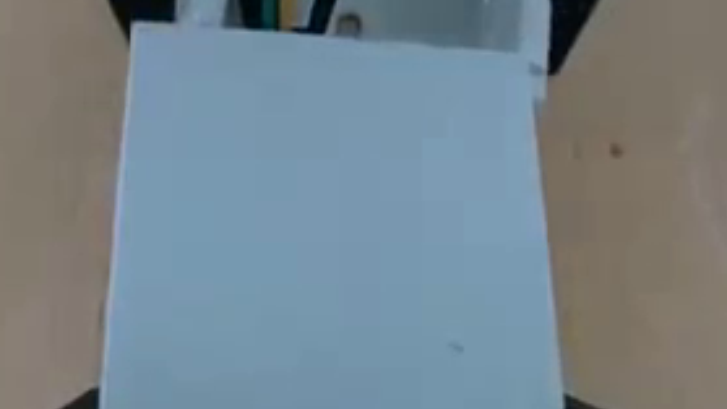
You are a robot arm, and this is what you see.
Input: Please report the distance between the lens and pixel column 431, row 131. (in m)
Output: About 0.100 m.
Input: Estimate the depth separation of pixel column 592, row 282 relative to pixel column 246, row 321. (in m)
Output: About 0.063 m.
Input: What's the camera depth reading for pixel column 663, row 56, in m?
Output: About 0.176 m.
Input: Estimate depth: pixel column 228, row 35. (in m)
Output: About 0.101 m.
